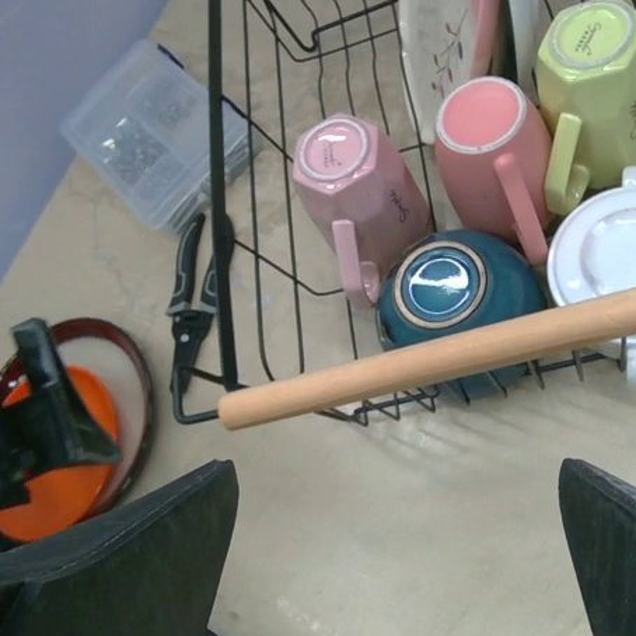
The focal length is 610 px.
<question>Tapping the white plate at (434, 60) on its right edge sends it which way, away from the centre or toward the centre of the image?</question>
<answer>toward the centre</answer>
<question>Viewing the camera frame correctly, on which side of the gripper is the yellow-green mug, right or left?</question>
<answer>right</answer>
